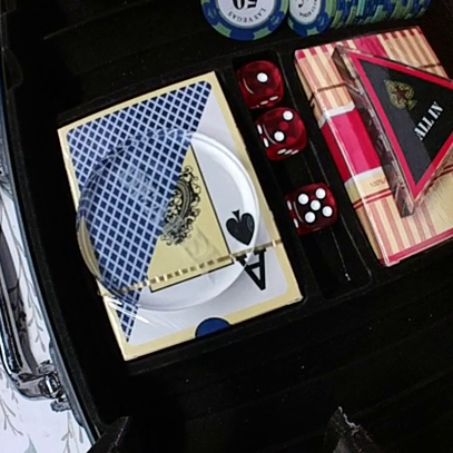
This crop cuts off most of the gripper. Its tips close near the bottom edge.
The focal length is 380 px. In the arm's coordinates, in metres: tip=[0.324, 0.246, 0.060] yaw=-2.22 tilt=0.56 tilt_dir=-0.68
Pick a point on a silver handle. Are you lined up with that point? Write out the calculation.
Silver handle: at (37, 381)
Going straight down, the gripper lands at: (229, 391)
Error right in the picture ≈ -0.072 m
Error up in the picture ≈ 0.006 m
Picture right, in the arm's axes = (cos(yaw), sin(yaw)) = (cos(-2.22), sin(-2.22)) = (-0.605, -0.797)
Picture up, in the arm's axes = (-sin(yaw), cos(yaw)) = (0.797, -0.605)
Move = error right × picture right + error up × picture up = -0.072 × (-0.605, -0.797) + 0.006 × (0.797, -0.605) = (0.048, 0.054) m
Goal = tip + move = (0.324, 0.246) + (0.048, 0.054) = (0.372, 0.300) m
Length of the move = √(0.048² + 0.054²) = 0.072 m
Lined up (within 0.02 m)? 0.072 ≥ 0.02, so no
